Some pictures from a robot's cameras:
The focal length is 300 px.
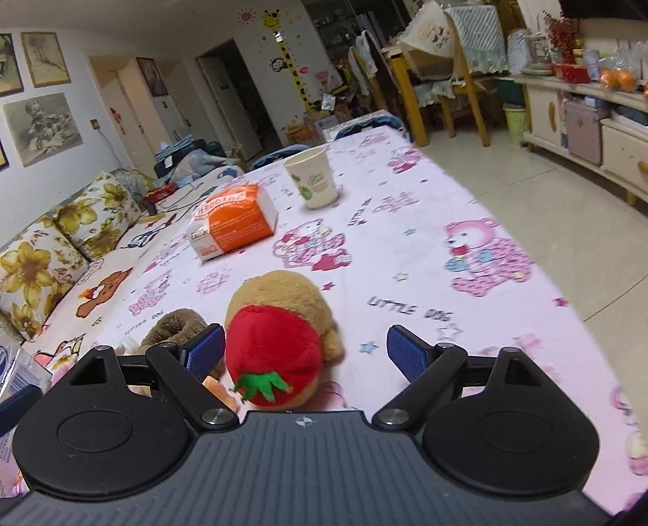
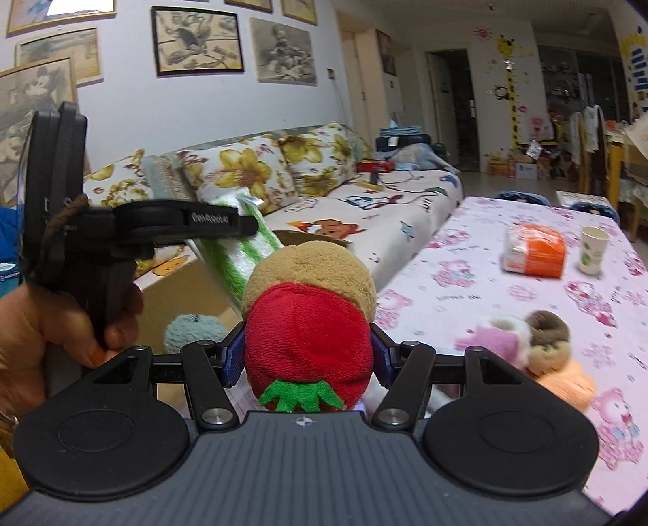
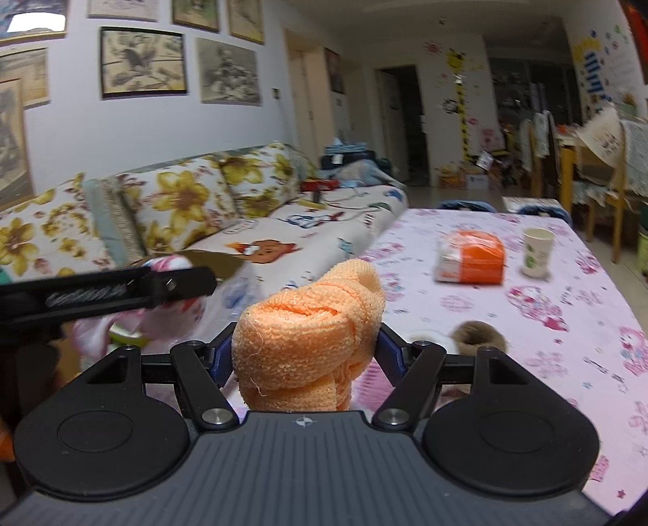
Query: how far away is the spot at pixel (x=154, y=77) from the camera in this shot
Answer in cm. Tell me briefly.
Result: Somewhere near 107.9 cm.
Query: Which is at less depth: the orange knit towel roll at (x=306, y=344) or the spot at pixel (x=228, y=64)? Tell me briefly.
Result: The orange knit towel roll at (x=306, y=344) is nearer.
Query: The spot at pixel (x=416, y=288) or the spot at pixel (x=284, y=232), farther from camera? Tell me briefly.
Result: The spot at pixel (x=284, y=232).
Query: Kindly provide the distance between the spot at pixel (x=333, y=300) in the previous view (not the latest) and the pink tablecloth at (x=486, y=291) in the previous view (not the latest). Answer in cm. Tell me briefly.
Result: About 37.7 cm, straight-line.
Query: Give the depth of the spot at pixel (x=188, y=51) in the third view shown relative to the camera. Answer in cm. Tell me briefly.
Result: It's roughly 120.5 cm from the lens.
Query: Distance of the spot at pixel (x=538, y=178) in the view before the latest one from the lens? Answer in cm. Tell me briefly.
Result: It's roughly 269.6 cm from the lens.
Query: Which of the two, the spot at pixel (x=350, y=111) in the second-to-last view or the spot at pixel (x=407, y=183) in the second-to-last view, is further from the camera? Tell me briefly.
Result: I'd go with the spot at pixel (x=350, y=111) in the second-to-last view.
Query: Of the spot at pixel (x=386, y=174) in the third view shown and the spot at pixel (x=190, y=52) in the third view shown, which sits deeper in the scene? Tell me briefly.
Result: The spot at pixel (x=386, y=174) in the third view shown, I'd say.
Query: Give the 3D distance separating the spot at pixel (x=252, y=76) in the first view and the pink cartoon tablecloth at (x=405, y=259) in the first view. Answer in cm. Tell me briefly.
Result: Around 382.5 cm, point to point.
